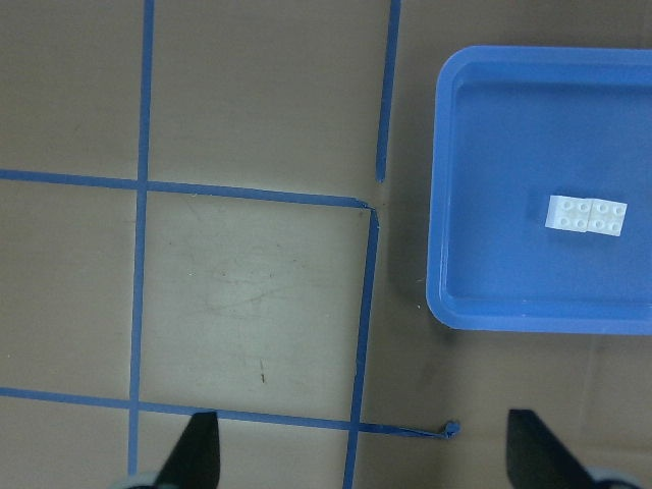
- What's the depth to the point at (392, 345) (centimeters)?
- approx. 50.2 cm
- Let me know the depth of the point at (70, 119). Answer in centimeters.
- approx. 46.9 cm
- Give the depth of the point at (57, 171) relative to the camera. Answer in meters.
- approx. 0.480 m
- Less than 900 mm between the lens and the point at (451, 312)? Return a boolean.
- true
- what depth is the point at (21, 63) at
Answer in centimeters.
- approx. 46.0 cm
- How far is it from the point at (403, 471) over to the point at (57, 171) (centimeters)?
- approx. 48.3 cm
